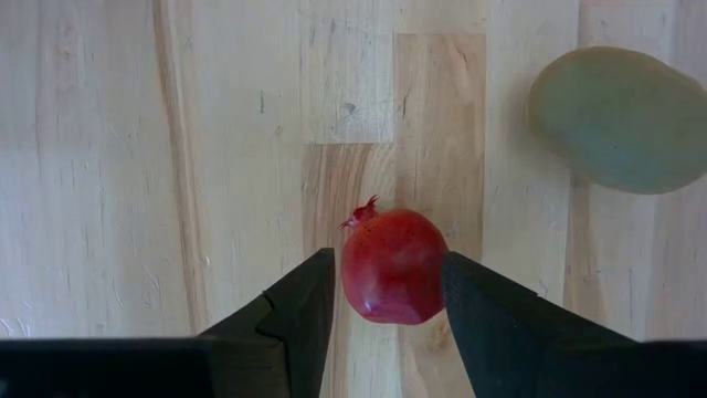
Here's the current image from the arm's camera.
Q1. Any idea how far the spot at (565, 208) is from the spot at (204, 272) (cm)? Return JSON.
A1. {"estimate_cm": 17.5}

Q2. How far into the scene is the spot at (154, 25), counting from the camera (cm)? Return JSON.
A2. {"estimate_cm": 15.0}

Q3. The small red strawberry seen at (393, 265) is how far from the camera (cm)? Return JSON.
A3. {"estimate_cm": 13.0}

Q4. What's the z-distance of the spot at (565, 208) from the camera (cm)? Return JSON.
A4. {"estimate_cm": 17.4}

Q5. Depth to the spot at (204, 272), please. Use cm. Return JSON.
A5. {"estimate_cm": 16.6}

